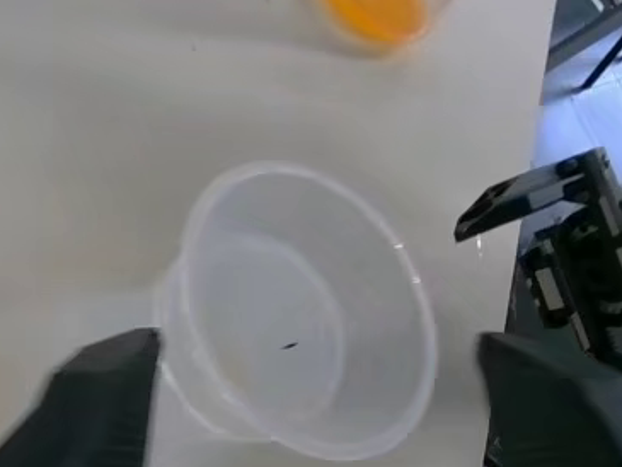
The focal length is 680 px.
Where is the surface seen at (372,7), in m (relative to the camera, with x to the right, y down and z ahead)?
(0.033, -0.126, 0.390)

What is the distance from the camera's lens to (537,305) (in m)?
0.32

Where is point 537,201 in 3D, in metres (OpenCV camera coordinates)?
(0.099, -0.013, 0.303)

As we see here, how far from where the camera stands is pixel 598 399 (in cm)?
7.4

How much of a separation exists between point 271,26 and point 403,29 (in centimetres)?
8.9

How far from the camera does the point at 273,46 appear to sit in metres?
0.35

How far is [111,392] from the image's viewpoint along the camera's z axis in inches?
3.00

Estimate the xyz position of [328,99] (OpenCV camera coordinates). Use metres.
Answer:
(0.008, -0.068, 0.352)

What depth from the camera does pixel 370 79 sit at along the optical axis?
37.7cm

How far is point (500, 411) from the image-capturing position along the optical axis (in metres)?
0.10

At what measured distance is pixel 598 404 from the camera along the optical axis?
0.240ft

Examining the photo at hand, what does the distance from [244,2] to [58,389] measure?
30.0cm

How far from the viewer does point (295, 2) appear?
36.8 cm

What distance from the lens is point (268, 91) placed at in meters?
0.33

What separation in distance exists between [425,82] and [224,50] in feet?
0.43

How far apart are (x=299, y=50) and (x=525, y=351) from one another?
0.29 metres
